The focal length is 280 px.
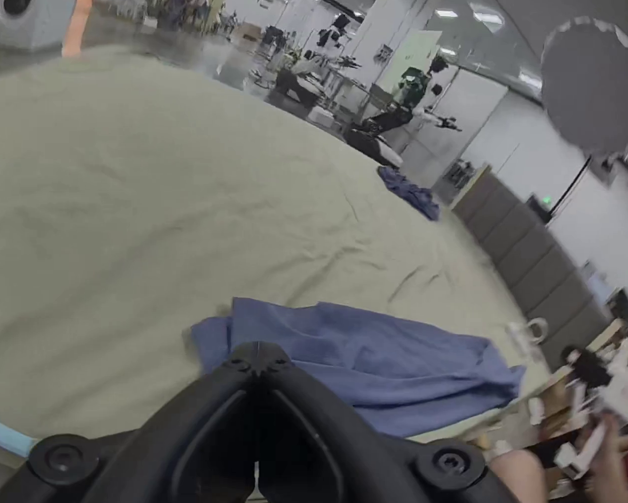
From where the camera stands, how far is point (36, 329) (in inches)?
5.29

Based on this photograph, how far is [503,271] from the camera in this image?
4.195ft

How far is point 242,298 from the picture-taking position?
281mm

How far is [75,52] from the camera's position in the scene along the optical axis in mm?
440

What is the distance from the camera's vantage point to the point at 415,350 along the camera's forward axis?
392 mm

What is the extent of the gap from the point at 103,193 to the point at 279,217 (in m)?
0.254

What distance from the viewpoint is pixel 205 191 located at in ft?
1.201

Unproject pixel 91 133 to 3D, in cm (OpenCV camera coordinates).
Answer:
(-32.3, -17.1, 30.0)

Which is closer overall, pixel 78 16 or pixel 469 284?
pixel 469 284

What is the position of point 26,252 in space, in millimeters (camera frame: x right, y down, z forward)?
(-247, 9, 157)

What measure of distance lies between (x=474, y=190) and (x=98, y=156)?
71.81 inches

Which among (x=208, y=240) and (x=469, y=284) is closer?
(x=208, y=240)

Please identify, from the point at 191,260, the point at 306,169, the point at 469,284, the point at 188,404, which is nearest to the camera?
the point at 188,404

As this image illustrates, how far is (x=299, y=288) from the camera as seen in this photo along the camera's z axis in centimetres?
34.8

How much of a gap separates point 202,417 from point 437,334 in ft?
1.588

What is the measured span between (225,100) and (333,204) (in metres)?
0.442

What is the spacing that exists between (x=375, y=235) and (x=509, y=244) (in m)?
1.150

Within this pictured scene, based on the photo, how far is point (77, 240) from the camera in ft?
0.660

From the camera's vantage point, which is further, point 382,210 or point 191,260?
point 382,210

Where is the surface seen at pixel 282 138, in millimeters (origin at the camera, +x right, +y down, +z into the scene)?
(-76, -290, 686)

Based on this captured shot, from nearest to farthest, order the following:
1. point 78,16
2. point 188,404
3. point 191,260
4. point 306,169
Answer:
point 188,404 < point 191,260 < point 306,169 < point 78,16

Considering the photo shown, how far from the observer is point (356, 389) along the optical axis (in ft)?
0.919

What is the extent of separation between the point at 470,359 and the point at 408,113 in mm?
2881
